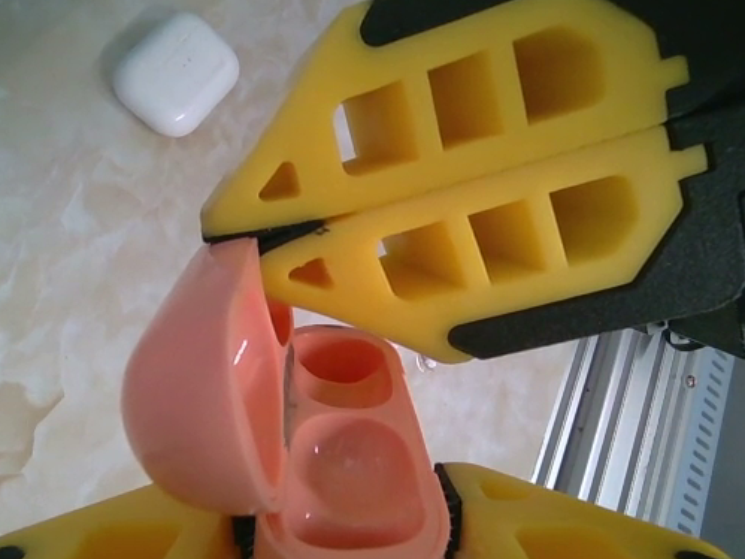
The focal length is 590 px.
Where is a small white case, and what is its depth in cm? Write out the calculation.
Location: (179, 69)
Edge pixels: (137, 114), (217, 35)
Size in the image = sqrt((217 - 137)^2 + (114 - 35)^2) = 112 px
Real size: about 5.6 cm
Distance from the camera = focal length * real size / size in the image = 590 * 5.6 / 112 = 29.5 cm
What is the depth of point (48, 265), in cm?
25.7
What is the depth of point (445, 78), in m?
0.082
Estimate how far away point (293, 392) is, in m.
0.086
